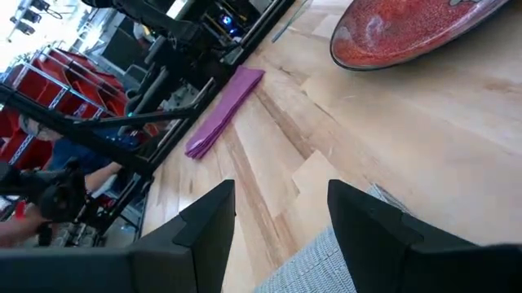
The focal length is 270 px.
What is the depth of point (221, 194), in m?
0.089
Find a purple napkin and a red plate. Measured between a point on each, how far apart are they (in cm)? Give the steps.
Purple napkin: pixel (243, 81), depth ~ 60.2 cm
Red plate: pixel (388, 31), depth ~ 30.3 cm
Offset in the image plane ~ 18.6 cm
Depth offset = 60.2 - 30.3 = 29.9 cm
Total distance = sqrt(offset in the image plane**2 + depth offset**2) = sqrt(18.6**2 + 29.9**2) = 35.2 cm
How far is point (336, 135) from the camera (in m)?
0.289
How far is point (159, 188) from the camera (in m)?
0.668
